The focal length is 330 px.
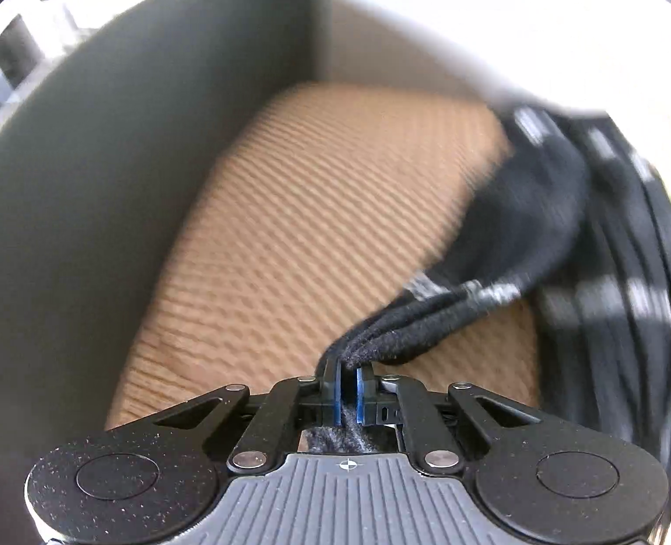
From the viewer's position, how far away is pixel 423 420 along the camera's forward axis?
0.238 feet

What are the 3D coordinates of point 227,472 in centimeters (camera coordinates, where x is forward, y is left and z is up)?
(5.5, 2.2, -4.1)

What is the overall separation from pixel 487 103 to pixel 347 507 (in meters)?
0.565

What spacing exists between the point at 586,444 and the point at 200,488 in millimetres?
83

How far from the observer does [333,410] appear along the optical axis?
97 mm

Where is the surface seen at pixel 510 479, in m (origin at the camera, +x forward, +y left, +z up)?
(0.046, -0.033, -0.039)

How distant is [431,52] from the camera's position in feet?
1.324

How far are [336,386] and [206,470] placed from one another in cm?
5.8

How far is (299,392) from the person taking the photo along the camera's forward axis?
0.310ft

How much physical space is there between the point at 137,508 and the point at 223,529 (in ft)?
0.054

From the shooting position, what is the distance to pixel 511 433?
61 millimetres

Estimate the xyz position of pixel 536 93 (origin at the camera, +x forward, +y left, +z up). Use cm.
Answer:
(39.2, -32.1, 29.4)

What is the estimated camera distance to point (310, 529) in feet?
0.132

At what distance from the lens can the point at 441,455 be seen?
57 millimetres

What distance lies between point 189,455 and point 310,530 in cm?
3.1

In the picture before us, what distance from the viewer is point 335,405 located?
0.321 feet

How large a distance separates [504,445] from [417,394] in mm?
35

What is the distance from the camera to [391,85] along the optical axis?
1.549ft
